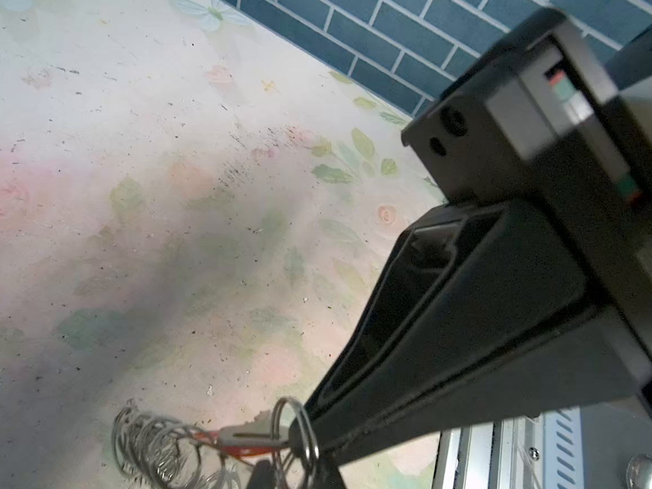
### The gripper needs to line up with the spoon; what side-to-side move does that take?
31.8 centimeters to the right

### How far forward, along the gripper's axis, is the spoon from the tips of the jaws?
approximately 15.5 centimeters

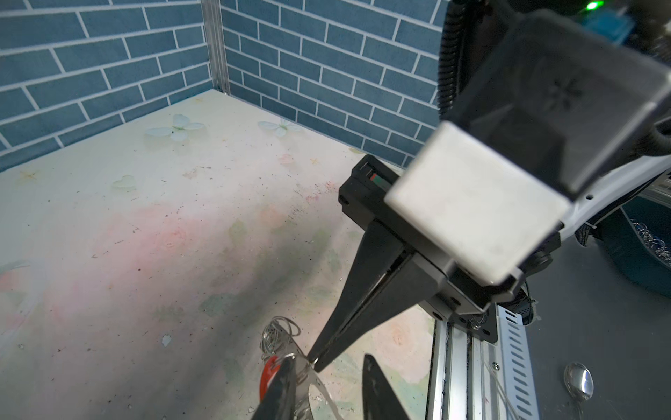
### The gripper needs to line up with the spoon; what side-to-side move does that take?
34.1 centimeters to the right

### How far forward, along the gripper's axis, is the spoon from the tips of the jaws?
approximately 13.1 centimeters

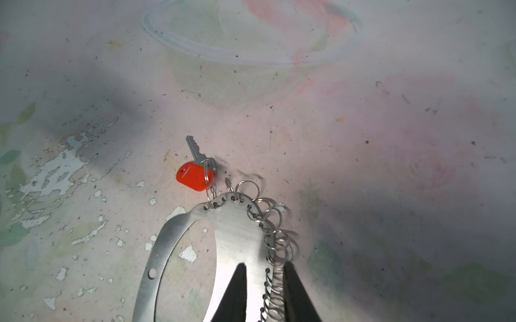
### The gripper needs to line up with the silver key located at [199, 158]; what side-to-side move does that take?
6.6 centimeters to the left

### How far forward, along the gripper's axis, is the small orange-red plastic key tag from the tips of the jaws?
approximately 9.2 centimeters

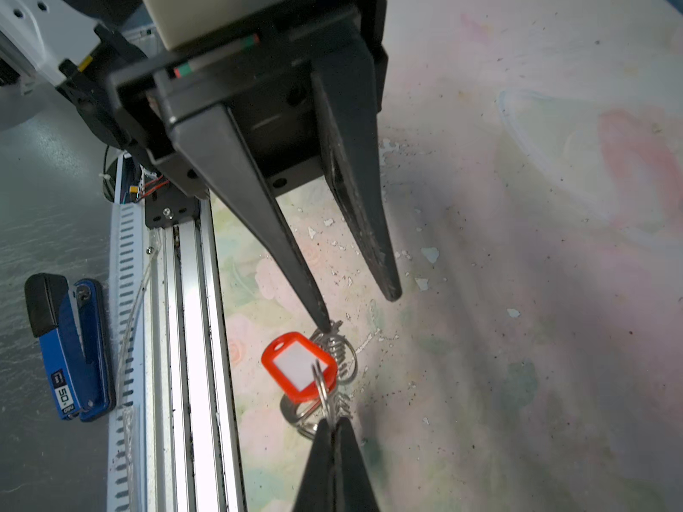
### The gripper needs to line up with the blue stapler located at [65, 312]; what side-to-side move does that take?
28.9 centimeters to the left

### How far forward, along the gripper's axis, is the blue stapler from the tips of the jaws?
approximately 19.5 centimeters

